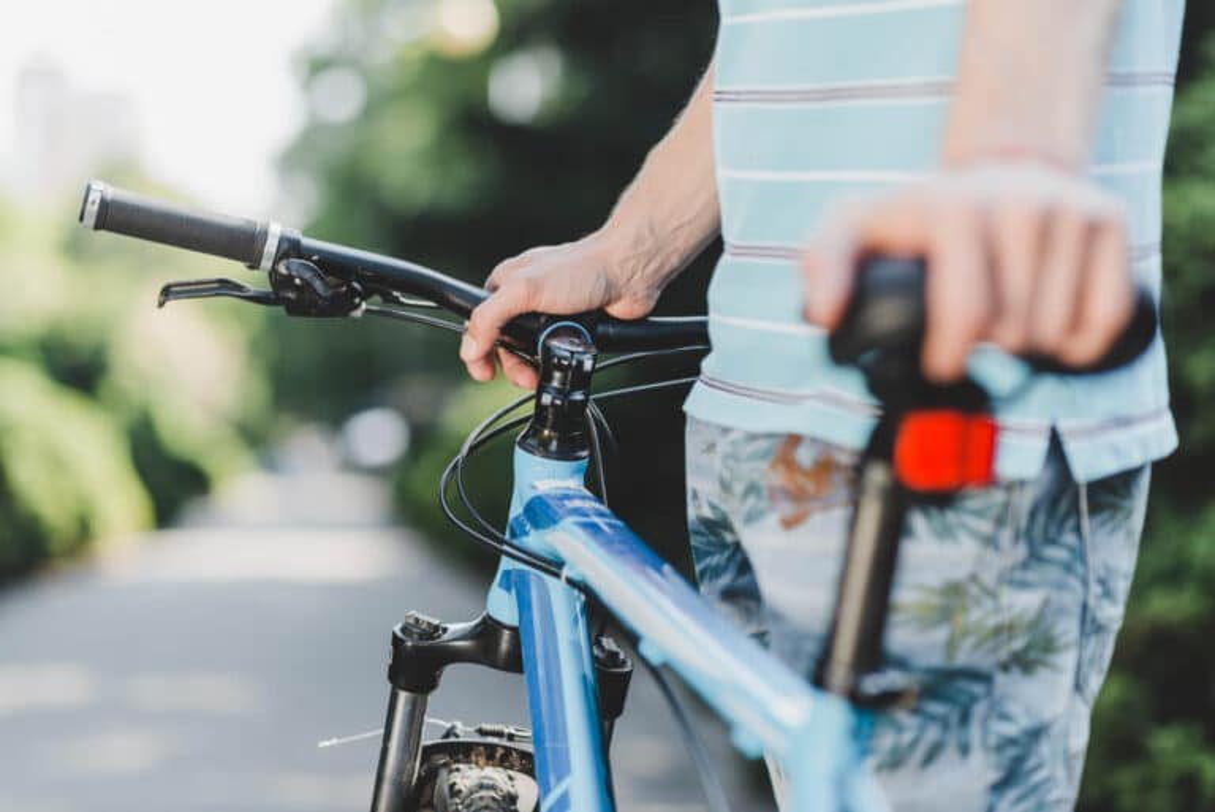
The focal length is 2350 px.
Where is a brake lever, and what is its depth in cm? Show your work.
Position in the image: (215, 292)
Opposite edges: (160, 290), (277, 295)
Size in pixels = sqrt((277 - 160)^2 + (295 - 290)^2) = 117 px
Actual size ≈ 8.0 cm
Depth = focal length * actual size / size in pixels = 2350 * 8.0 / 117 = 160.7 cm
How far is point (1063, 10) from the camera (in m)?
1.121
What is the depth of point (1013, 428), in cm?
124.3
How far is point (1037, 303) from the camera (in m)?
1.034
